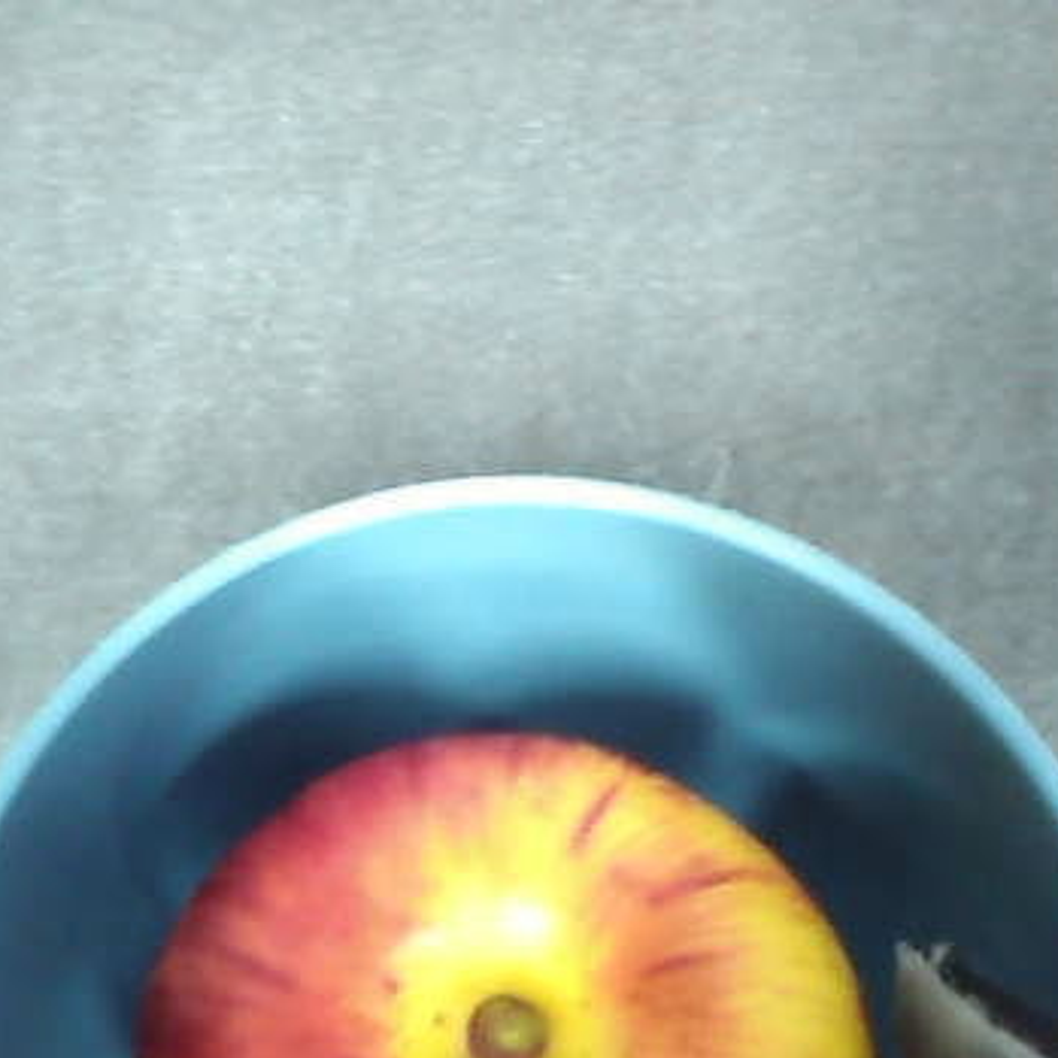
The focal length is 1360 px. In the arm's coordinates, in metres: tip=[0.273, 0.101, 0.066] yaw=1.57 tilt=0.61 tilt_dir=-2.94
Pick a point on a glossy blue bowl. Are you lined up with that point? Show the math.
Glossy blue bowl: at (365, 607)
Going straight down, the gripper lands at: (444, 987)
Offset right in the image ≈ -0.011 m
Offset up in the image ≈ 0.043 m
Image right, in the arm's axes = (cos(yaw), sin(yaw)) = (cos(1.57), sin(1.57)) = (0.001, 1.000)
Image up, in the arm's axes = (-sin(yaw), cos(yaw)) = (-1.000, 0.001)
Move = offset right × image right + offset up × image up = -0.011 × (0.001, 1.000) + 0.043 × (-1.000, 0.001) = (-0.043, -0.011) m
New position = tip + move = (0.273, 0.101) + (-0.043, -0.011) = (0.230, 0.090) m
Length of the move = √((-0.043)² + (-0.011)²) = 0.044 m
Lined up (within 0.02 m)? 0.044 ≥ 0.02, so no
